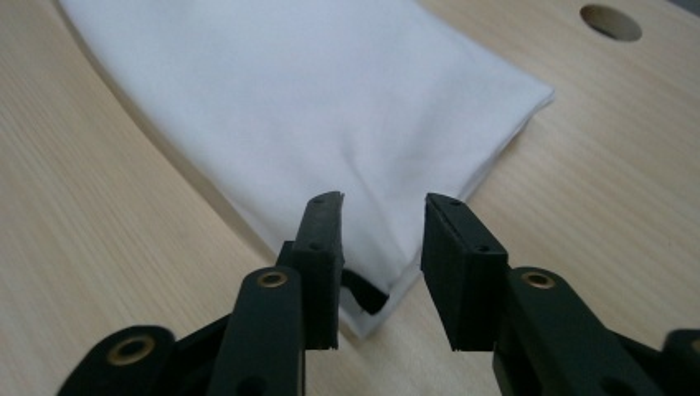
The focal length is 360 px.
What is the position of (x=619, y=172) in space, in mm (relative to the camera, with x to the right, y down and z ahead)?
(152, -14, 200)

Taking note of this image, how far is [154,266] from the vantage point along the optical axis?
141 mm

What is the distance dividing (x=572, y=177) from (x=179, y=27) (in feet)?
0.793

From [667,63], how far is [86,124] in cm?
38.0

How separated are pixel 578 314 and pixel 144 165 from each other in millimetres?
172

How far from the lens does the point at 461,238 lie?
0.078 metres

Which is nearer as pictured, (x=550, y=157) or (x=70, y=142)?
(x=70, y=142)

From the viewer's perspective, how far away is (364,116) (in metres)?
0.190

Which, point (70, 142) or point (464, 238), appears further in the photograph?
point (70, 142)

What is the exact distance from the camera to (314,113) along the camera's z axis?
0.620 ft

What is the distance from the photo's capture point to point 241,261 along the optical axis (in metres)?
0.147

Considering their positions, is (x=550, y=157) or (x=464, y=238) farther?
(x=550, y=157)

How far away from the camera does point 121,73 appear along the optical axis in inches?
7.51

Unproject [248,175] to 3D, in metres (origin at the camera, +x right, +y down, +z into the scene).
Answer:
(-0.046, -0.010, 0.165)

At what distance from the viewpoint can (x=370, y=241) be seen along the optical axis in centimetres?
14.9

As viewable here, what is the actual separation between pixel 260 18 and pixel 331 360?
7.83 inches

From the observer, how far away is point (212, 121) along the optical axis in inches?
7.12

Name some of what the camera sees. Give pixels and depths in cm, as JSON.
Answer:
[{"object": "cloth", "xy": [314, 91], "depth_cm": 19.7}]
